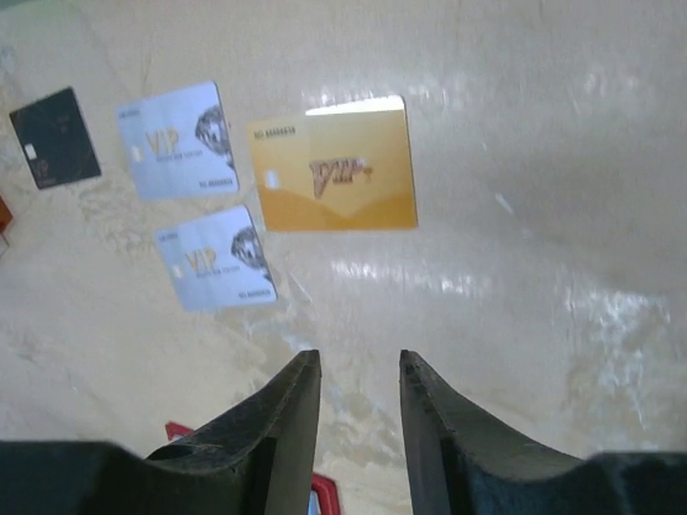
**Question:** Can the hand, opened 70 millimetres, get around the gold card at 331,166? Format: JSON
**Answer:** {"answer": true}

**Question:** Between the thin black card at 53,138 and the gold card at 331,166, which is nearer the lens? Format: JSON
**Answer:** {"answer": "gold card"}

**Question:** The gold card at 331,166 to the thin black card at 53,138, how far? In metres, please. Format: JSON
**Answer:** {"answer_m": 0.219}

